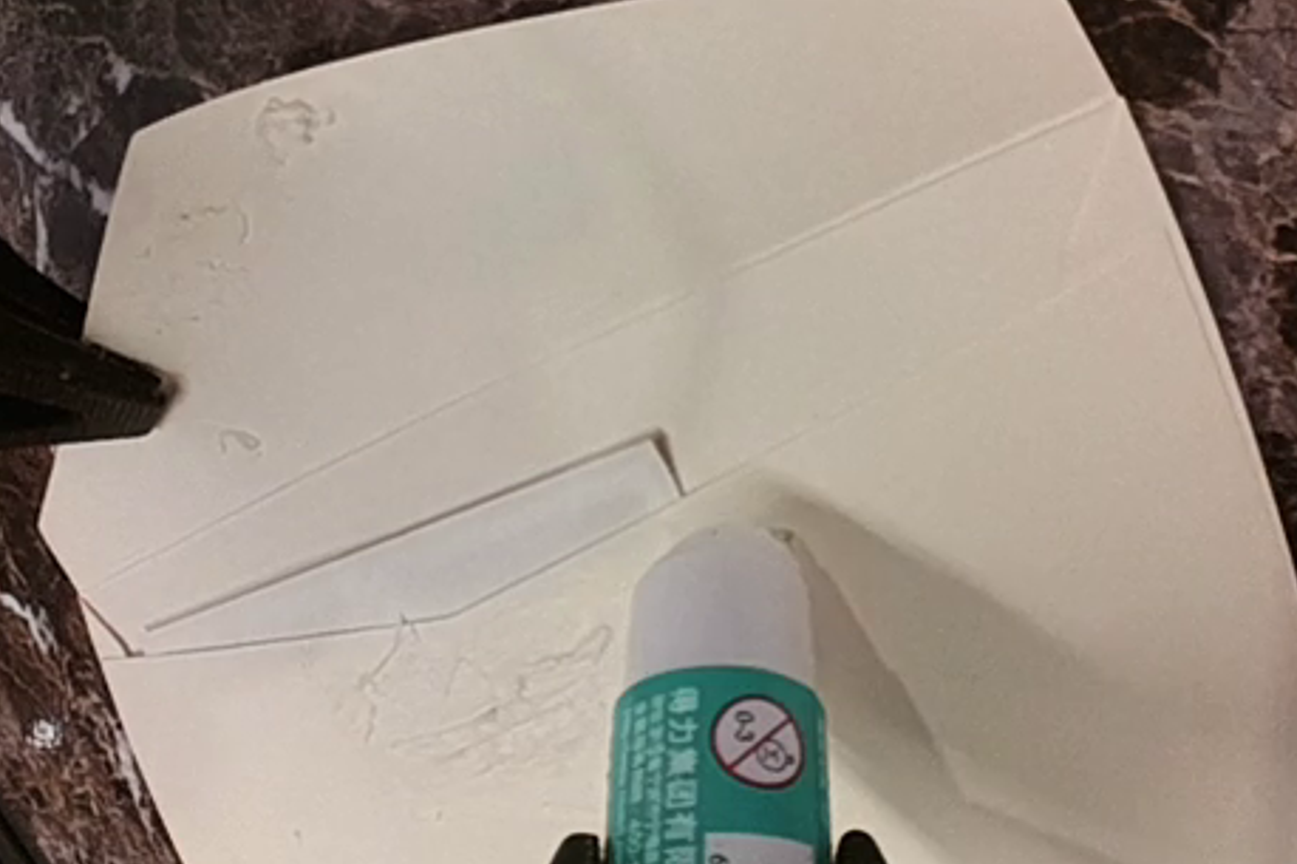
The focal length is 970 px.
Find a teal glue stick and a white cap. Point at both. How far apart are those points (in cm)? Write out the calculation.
Teal glue stick: at (717, 811), depth ≈ 8.2 cm
White cap: at (723, 604), depth ≈ 10.0 cm
Difference in the image plane ≈ 1.5 cm
Depth difference = 10.0 - 8.2 = 1.8 cm
Total distance = √(difference in the image plane² + depth difference²) = √(1.5² + 1.8²) = 2.3 cm
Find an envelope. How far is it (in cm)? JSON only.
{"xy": [516, 307], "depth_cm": 12.7}
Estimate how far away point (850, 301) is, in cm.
11.0
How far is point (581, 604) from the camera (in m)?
0.129
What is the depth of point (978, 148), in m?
0.103
